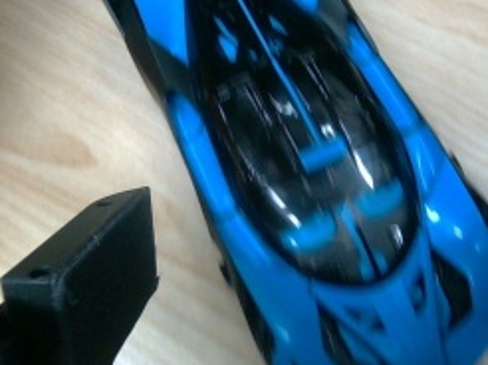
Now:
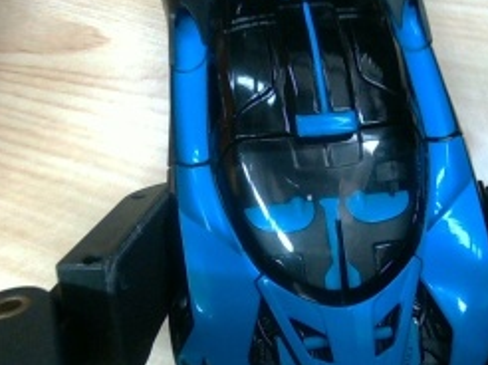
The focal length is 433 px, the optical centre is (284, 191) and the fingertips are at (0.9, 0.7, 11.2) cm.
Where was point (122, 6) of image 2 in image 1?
[116, 128]
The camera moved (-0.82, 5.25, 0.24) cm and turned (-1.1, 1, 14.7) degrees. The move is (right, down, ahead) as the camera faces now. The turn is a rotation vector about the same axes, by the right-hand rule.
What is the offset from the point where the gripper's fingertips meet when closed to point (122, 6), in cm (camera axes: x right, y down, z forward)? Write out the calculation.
In image 1: (116, 128)
Lens distortion: small
Without the rotation = (116, 128) rotated by (1.1, -1, -14.7) degrees = (95, 165)
Parallax in y = 165 - 6 = 159 px
Pixels from centre = 165 - 191 = -26 px
Depth = (focal length × move down - pixels from centre × move ahead) / parallax = (433 × 5.25 - (-26) × 0.24) / 159 = (2273.25 - (-6.24)) / 159 = 2279.49 / 159 = 14.3 cm
Right of the camera = (x - centre x) × depth / focal length = (122 - 284) × 14.3 / 433 = -5.4 cm
Down from the camera = (y - centre y) × depth / focal length = (6 - 191) × 14.3 / 433 = -6.1 cm
Offset = (right, down, depth) - fingertips = (-5.4, -6.1, 14.3) - (0.9, 0.7, 11.2) = (-6.3, -6.8, 3.1) cm
Between the fingers? no
